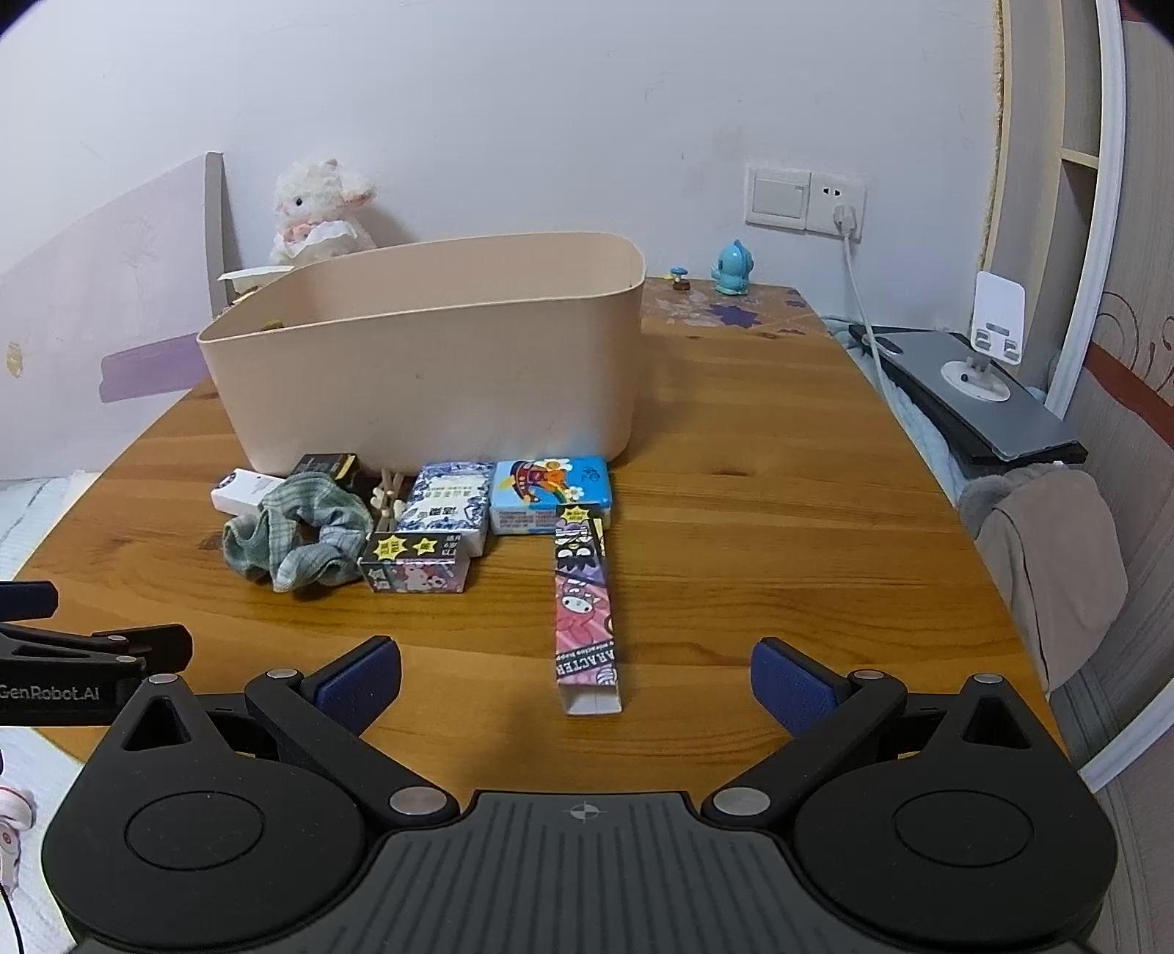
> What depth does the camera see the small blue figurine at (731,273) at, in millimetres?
631 mm
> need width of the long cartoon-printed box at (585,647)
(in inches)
0.9 in
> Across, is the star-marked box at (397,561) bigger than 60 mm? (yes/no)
no
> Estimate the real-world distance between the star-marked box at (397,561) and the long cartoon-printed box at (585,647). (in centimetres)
10.6 cm
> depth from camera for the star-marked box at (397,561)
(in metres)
0.259 m
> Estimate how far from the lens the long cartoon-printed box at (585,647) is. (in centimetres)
21.7 cm
